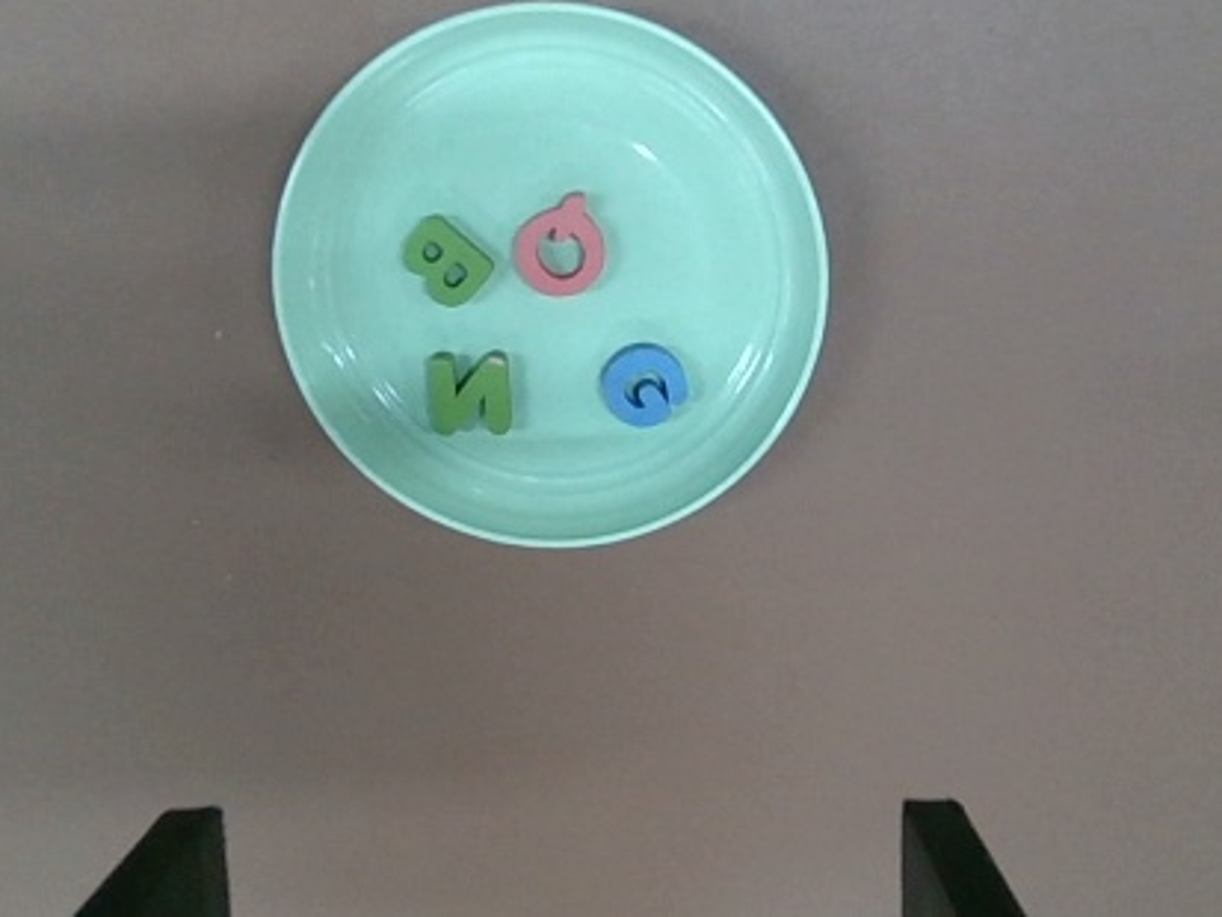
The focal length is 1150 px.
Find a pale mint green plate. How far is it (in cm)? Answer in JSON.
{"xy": [510, 107], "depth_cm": 41.0}
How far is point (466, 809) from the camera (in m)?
0.507
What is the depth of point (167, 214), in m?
0.426
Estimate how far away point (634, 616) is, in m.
0.476
